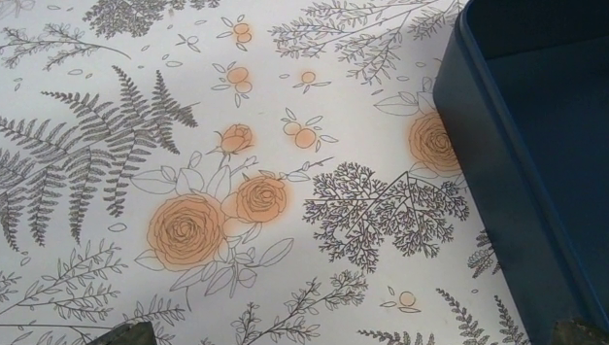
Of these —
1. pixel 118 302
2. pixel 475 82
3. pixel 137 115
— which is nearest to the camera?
pixel 475 82

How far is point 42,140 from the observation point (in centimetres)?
25.1

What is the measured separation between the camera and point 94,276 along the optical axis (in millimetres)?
214

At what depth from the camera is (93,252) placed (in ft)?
0.719

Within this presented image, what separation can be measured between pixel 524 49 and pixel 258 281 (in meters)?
0.206

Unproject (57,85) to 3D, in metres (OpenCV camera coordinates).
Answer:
(-0.147, -0.052, 0.268)

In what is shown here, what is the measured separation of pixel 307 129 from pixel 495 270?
0.411 feet

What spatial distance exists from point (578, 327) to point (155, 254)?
18.9 cm

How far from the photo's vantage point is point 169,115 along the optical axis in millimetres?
252

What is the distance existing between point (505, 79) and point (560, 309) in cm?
14.3

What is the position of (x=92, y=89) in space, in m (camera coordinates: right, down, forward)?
(-0.125, -0.049, 0.264)

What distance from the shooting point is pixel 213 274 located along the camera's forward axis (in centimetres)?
20.9

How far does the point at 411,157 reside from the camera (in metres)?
0.229

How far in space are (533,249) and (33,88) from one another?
28.7cm

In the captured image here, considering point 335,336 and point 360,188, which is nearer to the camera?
point 335,336

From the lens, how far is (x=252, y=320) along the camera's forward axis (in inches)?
7.80

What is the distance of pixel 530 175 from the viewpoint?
16.0cm

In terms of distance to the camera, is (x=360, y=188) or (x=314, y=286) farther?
(x=360, y=188)

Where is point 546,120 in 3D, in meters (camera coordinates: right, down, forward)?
(0.139, -0.030, 0.230)

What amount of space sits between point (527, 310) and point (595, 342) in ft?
0.394

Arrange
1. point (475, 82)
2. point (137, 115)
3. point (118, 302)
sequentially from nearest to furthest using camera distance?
point (475, 82) → point (118, 302) → point (137, 115)

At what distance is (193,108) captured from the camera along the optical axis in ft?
0.831

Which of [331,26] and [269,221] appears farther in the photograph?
[331,26]
